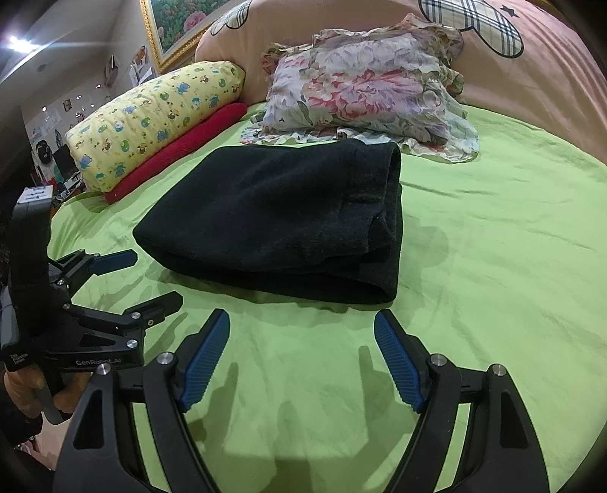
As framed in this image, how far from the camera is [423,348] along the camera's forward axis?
81 mm

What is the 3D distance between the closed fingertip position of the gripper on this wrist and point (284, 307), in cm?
5.3

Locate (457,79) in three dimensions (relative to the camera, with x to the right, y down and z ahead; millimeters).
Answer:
(268, -296, 253)

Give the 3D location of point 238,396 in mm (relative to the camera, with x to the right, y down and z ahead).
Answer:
(-44, 100, 132)

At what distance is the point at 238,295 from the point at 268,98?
49.9 cm

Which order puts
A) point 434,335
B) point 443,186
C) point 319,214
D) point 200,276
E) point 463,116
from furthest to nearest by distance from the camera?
point 463,116 → point 443,186 → point 200,276 → point 319,214 → point 434,335

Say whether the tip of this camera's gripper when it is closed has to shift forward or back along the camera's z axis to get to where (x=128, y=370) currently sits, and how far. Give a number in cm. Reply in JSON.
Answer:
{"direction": "back", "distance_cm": 6.5}

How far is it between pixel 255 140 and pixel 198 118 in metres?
0.234

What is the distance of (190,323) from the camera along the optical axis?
0.179m

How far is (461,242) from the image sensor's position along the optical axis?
6.86 inches

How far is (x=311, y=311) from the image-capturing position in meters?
0.172

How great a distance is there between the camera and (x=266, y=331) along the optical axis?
0.546 feet

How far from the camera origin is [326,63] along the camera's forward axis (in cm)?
32.5

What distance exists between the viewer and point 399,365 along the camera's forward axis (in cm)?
8.2

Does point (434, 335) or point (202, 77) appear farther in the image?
point (202, 77)

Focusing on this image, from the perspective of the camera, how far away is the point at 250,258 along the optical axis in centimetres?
16.7

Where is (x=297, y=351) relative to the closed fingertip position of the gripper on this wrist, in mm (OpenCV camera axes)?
(-5, 34, 21)

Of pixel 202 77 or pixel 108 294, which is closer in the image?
pixel 108 294

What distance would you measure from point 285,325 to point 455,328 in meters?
0.121

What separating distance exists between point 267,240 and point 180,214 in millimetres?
101

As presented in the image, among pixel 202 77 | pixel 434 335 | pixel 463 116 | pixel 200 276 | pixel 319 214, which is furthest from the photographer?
pixel 202 77

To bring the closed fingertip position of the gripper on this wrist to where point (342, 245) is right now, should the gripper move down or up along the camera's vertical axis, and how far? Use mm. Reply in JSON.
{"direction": "up", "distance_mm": 39}

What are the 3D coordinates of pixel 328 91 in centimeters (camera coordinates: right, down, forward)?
(4.5, -27.3, 33.5)

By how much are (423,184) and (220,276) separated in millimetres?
245

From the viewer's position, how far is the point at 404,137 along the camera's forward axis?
12.04 inches

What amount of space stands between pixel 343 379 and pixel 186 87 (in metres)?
0.680

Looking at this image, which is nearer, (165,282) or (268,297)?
(268,297)
